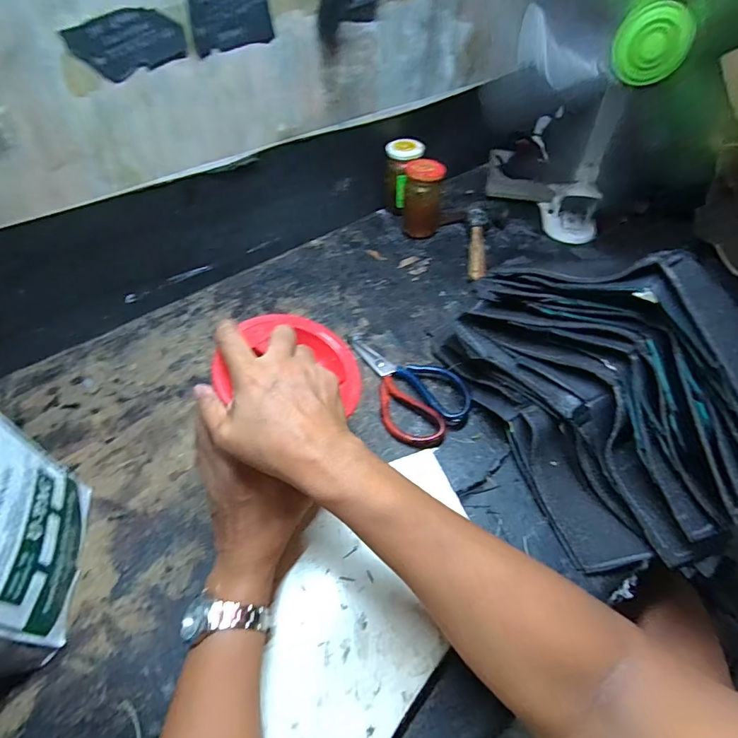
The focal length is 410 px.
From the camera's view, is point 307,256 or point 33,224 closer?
point 33,224

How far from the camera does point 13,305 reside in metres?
0.534

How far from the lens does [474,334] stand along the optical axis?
45.9 centimetres

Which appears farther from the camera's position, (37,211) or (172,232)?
(172,232)

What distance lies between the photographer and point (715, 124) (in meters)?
0.616

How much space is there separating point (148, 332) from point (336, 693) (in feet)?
1.616

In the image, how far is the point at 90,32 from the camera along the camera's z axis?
1.388 feet

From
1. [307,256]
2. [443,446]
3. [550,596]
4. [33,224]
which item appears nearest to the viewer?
[550,596]

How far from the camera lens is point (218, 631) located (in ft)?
0.948

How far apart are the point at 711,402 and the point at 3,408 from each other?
0.745 m

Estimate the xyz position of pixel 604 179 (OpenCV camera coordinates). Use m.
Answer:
(0.374, -0.301, 0.653)

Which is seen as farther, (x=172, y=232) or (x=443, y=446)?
(x=172, y=232)

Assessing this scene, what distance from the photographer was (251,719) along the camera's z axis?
0.275 metres

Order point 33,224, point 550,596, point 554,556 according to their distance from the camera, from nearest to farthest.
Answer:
point 550,596 < point 554,556 < point 33,224

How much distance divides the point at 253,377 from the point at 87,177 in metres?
0.414

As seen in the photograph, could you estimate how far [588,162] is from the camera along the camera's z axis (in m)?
0.653

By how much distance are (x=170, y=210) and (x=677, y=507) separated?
2.226ft

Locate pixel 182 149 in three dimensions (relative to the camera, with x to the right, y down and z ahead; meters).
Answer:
(-0.245, -0.288, 0.538)

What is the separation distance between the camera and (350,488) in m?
0.257

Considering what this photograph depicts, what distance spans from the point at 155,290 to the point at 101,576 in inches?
16.42

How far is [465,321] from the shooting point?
46.9 centimetres

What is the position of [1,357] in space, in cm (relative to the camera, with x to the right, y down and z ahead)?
(-48.8, -1.5, 54.4)

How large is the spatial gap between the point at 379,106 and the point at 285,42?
18.3cm
